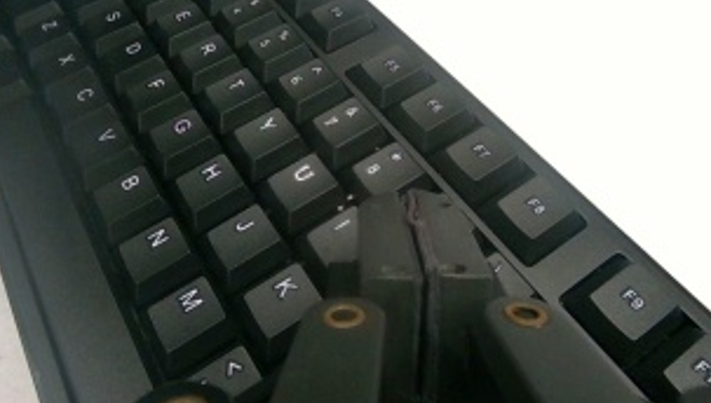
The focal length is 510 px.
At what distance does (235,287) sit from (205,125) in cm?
4.8

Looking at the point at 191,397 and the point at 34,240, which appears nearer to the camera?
the point at 191,397

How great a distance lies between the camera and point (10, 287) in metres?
0.123

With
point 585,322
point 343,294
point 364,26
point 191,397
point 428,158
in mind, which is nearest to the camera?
point 191,397

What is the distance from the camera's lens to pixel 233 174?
129mm

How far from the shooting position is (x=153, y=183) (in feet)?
0.425

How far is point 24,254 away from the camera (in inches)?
4.93

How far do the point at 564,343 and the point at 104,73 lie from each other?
149 millimetres

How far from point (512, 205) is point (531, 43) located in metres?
0.087

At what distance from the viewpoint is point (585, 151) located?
0.155 m

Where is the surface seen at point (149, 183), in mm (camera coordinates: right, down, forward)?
(-52, -4, 129)

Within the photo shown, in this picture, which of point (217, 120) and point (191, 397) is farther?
point (217, 120)

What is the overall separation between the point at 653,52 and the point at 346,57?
0.359 feet

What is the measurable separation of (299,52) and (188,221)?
0.197 feet

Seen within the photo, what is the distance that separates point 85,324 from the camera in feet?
0.369

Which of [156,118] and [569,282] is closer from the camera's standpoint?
[569,282]

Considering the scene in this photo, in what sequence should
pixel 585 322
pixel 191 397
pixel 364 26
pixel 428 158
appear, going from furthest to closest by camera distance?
pixel 364 26 > pixel 428 158 > pixel 585 322 > pixel 191 397

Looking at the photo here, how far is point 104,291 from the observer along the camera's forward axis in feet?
0.381

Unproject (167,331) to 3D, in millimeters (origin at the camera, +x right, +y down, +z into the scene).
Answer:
(-40, 28, 109)

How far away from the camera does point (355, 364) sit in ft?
0.196

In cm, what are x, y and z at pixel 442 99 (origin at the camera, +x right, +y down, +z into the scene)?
(2.3, -2.7, 13.7)

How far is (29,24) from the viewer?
0.166 meters

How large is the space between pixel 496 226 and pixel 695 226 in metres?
0.065
